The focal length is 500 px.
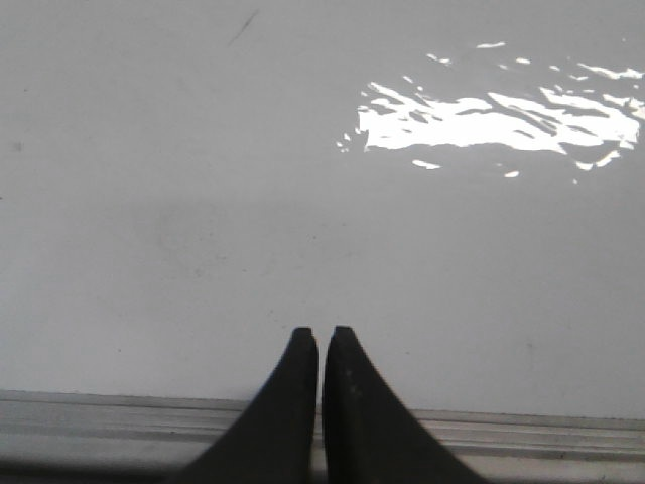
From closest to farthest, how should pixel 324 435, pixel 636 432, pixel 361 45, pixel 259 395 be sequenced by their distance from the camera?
pixel 259 395
pixel 324 435
pixel 636 432
pixel 361 45

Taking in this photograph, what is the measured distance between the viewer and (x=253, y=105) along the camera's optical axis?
177 millimetres

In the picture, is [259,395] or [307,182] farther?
[307,182]

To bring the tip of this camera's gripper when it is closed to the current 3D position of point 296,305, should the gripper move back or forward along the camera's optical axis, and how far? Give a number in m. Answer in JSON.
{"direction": "forward", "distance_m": 0.045}

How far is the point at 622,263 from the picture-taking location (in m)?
0.16

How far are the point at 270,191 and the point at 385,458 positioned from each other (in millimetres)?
114

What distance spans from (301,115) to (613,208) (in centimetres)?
10.9

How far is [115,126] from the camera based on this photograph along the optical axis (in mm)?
177

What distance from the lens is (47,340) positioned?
161 mm

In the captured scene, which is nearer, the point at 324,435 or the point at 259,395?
the point at 259,395

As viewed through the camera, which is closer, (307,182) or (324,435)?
(324,435)

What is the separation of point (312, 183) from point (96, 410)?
0.321 feet

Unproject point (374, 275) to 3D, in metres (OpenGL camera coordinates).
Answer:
(0.017, -0.018, -0.163)

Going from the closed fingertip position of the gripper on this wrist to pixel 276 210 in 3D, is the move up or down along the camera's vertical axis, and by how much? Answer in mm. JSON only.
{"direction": "up", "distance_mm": 37}

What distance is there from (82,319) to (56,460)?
4.1 centimetres

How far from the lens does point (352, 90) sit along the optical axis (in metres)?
0.18

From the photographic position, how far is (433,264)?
6.42 inches

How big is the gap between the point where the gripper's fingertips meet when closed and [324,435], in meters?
0.02

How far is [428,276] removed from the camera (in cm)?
16.2

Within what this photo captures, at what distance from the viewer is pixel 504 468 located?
147 millimetres

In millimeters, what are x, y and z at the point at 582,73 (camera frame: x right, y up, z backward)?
(91, 52, -176)

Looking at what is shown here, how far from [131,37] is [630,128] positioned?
0.590 ft

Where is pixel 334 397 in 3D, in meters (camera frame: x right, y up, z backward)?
(0.002, -0.032, -0.092)

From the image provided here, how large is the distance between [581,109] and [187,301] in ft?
0.49

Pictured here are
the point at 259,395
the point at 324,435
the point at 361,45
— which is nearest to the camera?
the point at 259,395

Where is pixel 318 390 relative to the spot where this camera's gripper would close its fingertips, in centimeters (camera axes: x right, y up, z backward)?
(-0.1, -1.1, -1.3)

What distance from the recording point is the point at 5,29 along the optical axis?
7.28 inches
